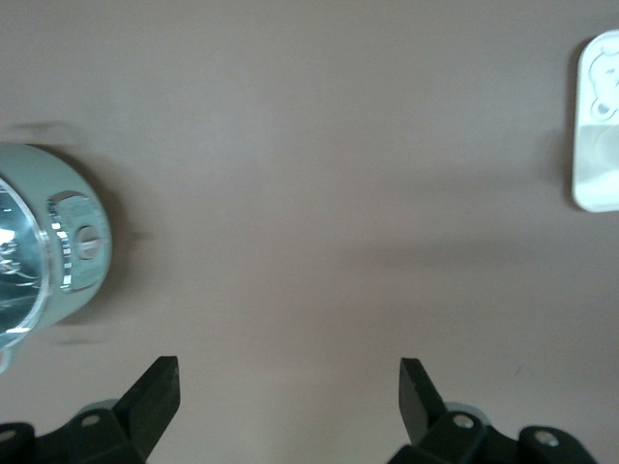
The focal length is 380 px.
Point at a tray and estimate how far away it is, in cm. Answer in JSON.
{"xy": [600, 126], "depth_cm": 48.2}
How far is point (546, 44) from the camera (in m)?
0.467
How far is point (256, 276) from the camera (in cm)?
54.1
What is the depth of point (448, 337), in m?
0.551
